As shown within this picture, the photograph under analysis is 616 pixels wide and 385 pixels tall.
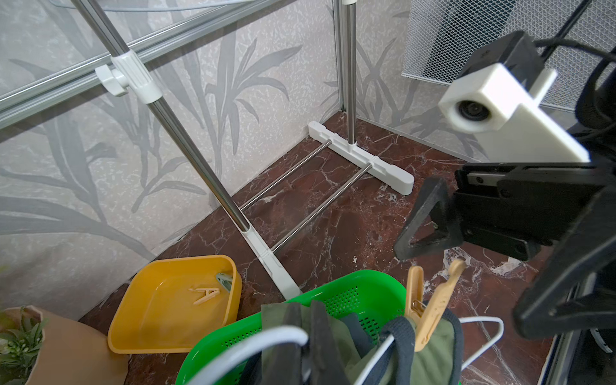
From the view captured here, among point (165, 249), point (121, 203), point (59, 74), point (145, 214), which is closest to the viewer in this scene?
point (59, 74)

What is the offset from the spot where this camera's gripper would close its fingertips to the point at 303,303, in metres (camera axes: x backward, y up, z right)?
(-0.256, -0.119, -0.005)

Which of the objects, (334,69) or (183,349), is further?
(334,69)

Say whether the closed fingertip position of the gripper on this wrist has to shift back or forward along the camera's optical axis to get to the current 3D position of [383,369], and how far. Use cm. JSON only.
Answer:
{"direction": "forward", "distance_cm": 5.5}

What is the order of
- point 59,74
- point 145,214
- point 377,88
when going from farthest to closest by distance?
point 377,88
point 145,214
point 59,74

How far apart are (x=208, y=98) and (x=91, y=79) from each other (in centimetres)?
20.9

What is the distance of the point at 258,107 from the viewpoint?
2.076 ft

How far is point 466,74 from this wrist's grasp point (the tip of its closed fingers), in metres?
0.17

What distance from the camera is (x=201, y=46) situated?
1.531 ft

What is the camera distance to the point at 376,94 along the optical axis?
75.8 centimetres

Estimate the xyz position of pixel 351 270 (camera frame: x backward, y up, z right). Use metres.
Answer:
(-0.465, -0.159, 0.095)

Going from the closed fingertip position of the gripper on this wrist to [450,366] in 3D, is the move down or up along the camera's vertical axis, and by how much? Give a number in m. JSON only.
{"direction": "down", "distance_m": 0.073}

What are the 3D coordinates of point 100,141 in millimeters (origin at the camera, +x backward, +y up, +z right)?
(-421, 91, -403)

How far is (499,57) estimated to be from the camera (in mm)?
121

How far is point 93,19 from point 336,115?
27.52 inches

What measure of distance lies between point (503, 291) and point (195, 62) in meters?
0.75

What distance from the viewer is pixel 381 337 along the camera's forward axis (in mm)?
160

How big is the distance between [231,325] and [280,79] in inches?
23.40

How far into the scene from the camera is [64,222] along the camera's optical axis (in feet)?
1.43

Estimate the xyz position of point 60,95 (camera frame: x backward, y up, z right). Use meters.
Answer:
(-0.338, 0.142, -0.385)

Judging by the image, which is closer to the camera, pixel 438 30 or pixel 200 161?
pixel 200 161

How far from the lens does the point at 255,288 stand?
0.48m

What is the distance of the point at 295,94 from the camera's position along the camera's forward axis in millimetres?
705

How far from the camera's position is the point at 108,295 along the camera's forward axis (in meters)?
0.55

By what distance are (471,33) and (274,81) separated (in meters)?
0.46

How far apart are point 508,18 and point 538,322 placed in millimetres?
494

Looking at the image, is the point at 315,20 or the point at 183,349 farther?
the point at 315,20
